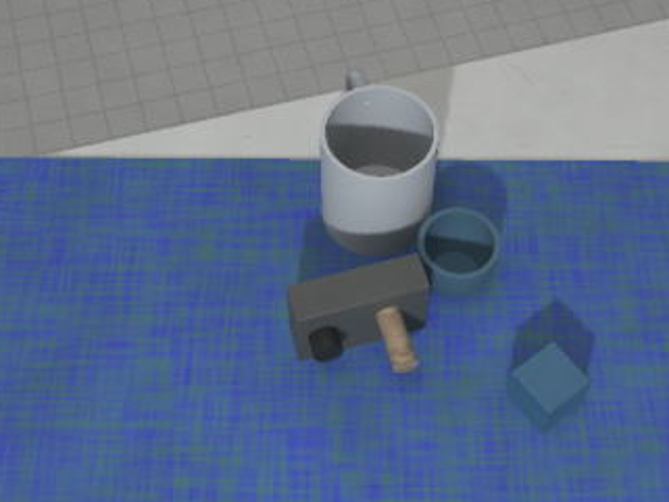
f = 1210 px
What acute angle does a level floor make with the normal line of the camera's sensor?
59 degrees
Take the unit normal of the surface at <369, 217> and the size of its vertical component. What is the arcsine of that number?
0 degrees
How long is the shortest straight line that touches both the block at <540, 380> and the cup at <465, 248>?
5.5 centimetres
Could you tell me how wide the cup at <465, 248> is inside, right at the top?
4.3 centimetres
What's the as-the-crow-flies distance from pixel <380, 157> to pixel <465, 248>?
8.5 centimetres
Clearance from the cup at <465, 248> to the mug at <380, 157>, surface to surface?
0.8 centimetres
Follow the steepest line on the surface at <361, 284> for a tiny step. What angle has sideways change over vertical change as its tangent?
90 degrees
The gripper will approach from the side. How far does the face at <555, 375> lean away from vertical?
90 degrees
